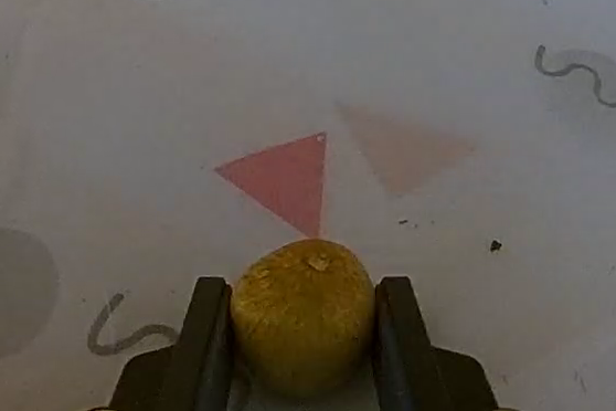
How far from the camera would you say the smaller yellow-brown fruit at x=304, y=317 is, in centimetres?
roughly 10.5 centimetres
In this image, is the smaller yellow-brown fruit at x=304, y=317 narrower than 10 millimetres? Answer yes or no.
no
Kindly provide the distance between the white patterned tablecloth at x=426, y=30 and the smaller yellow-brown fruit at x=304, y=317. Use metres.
roughly 0.090 metres
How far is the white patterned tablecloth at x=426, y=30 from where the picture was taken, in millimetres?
roughly 170 millimetres
